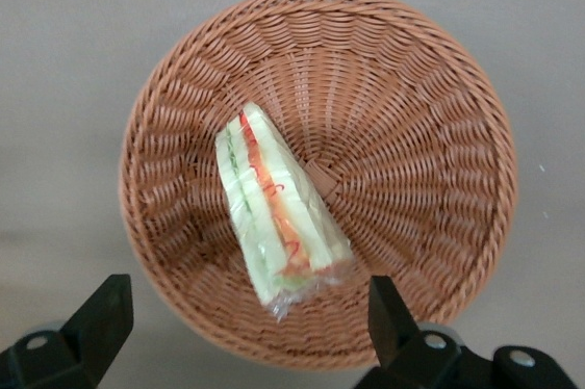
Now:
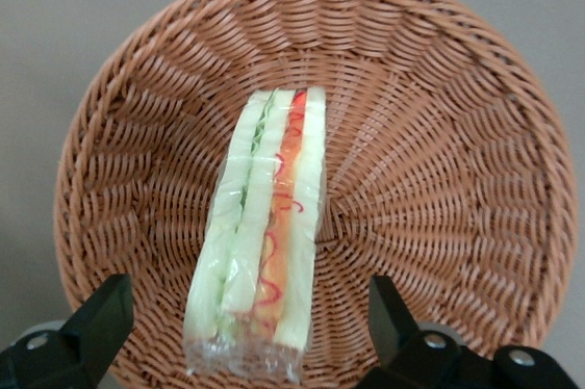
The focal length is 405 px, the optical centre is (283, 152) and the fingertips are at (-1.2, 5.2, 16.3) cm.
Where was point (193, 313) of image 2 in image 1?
[257, 290]
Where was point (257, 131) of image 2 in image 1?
[232, 160]
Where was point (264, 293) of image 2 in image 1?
[290, 249]
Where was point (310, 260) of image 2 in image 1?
[304, 212]
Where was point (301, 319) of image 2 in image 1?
[319, 249]
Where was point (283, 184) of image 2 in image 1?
[264, 180]
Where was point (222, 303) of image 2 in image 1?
[268, 272]
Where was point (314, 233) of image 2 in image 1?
[299, 194]
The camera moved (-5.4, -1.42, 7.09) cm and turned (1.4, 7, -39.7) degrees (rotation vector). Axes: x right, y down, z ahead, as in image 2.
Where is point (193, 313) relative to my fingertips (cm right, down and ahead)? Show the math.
Match in image 1: (257, 290)
Lens distortion: small
Corrected for the turn = (257, 290) rotated by (-1.4, -7, 39.7) degrees = (121, 237)
Shift in y = 237 - 313 = -76 px
Pixels from centre = 237 - 152 = 85 px
Depth = (focal length * move down - pixels from centre * move ahead) / shift = (405 * (-1.42) - 85 * 7.09) / (-76) = (-575.1 - 602.65) / (-76) = -1177.75 / (-76) = 15.5 cm
Right of the camera = (x - centre x) * depth / focal length = (193 - 283) * 15.5 / 405 = -3.4 cm
Down from the camera = (y - centre y) * depth / focal length = (313 - 152) * 15.5 / 405 = 6.2 cm
From the fingertips = (right, down, depth) - fingertips = (-3.4, 6.2, 15.5) - (-1.2, 5.2, 16.3) = (-2.2, 1.0, -0.8) cm
Between the fingers? maybe
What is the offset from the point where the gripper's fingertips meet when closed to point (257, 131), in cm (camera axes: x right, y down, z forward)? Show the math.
Match in image 1: (232, 160)
Lens distortion: small
Corrected for the turn = (232, 160) rotated by (-1.4, -7, 39.7) degrees = (188, 117)
Shift in x = 188 - 257 = -69 px
Pixels from centre = 188 - 283 = -95 px
Depth = (focal length * move right - pixels from centre * move ahead) / shift = (405 * (-5.4) - (-95) * 7.09) / (-69) = (-2187 - (-673.55)) / (-69) = -1513.45 / (-69) = 21.9 cm
Right of the camera = (x - centre x) * depth / focal length = (257 - 283) * 21.9 / 405 = -1.4 cm
Down from the camera = (y - centre y) * depth / focal length = (131 - 152) * 21.9 / 405 = -1.1 cm
From the fingertips = (right, down, depth) - fingertips = (-1.4, -1.1, 21.9) - (-1.2, 5.2, 16.3) = (-0.2, -6.3, 5.6) cm
Between the fingers? no
